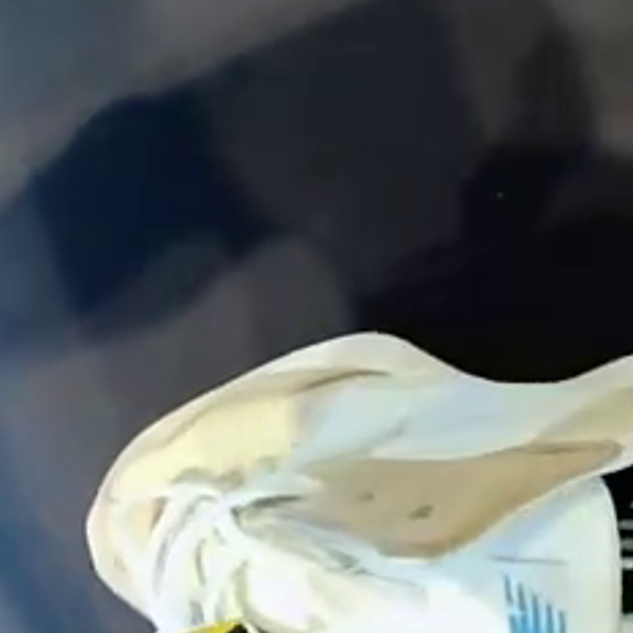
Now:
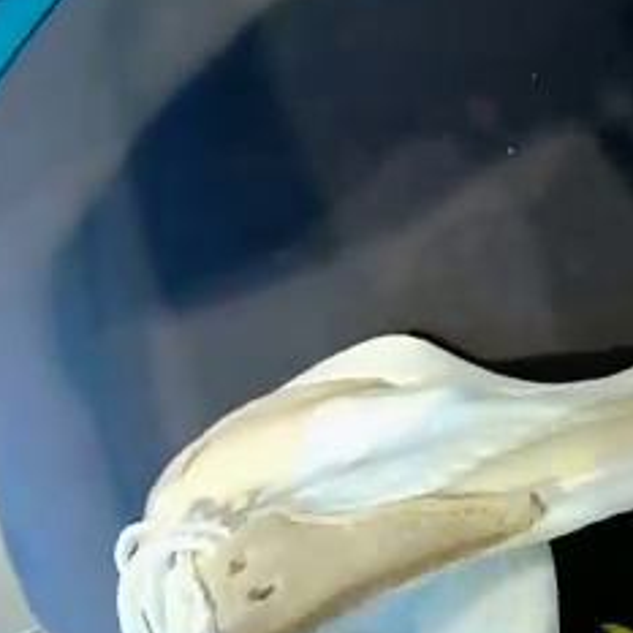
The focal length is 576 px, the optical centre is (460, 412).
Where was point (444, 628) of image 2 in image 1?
[530, 540]
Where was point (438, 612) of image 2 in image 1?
[526, 528]
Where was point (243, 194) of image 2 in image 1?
[224, 186]
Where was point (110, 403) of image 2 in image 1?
[22, 377]
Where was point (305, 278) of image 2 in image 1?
[282, 274]
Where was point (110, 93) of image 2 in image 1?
[77, 57]
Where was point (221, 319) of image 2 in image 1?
[179, 301]
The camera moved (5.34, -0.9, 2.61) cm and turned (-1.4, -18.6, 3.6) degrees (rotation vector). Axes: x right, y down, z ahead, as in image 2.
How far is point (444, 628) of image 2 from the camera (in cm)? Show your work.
Same point in image 1: (530, 540)
Lens distortion: too large to triangulate
Depth ≈ 7.7 cm
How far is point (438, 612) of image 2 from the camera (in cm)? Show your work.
Same point in image 1: (526, 528)
Lens distortion: too large to triangulate
Depth ≈ 7.7 cm
